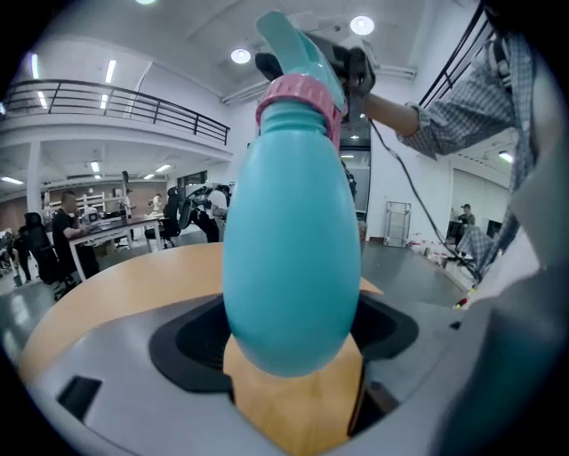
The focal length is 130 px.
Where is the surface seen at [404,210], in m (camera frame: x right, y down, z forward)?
(3.112, -0.436, 2.897)

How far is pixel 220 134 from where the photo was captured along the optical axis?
13.872ft

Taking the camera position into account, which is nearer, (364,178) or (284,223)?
(284,223)

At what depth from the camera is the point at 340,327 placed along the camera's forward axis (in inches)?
2.66

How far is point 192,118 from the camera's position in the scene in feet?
10.412

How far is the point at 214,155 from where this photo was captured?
4.308m

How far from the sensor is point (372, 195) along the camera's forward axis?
3.237 meters

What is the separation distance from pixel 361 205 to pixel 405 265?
2.162 m

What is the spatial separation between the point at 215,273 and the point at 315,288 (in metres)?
0.460

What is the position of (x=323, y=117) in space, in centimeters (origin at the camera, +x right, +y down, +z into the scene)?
(2.2, -6.7, 6.7)

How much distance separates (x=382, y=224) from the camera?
3241 millimetres

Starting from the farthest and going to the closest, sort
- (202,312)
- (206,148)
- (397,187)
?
(206,148) → (397,187) → (202,312)

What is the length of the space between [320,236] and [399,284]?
2.378 m

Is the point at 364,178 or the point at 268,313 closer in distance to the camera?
the point at 268,313

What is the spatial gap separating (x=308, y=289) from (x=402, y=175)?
430.1cm

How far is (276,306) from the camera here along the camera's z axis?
60mm

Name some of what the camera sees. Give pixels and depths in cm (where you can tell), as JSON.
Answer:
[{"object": "bottle", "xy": [292, 259], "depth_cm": 6.0}, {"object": "pink collar", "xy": [301, 96]}]

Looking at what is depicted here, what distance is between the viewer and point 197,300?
0.069 m
